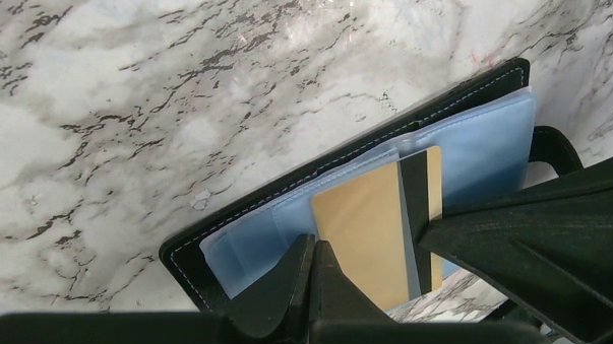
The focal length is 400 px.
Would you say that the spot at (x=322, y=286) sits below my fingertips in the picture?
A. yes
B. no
A
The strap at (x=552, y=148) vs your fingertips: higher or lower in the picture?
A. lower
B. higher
B
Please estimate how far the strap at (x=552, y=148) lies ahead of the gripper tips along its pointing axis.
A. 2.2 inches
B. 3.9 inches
A
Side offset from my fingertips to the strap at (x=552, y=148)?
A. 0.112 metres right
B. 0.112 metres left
A
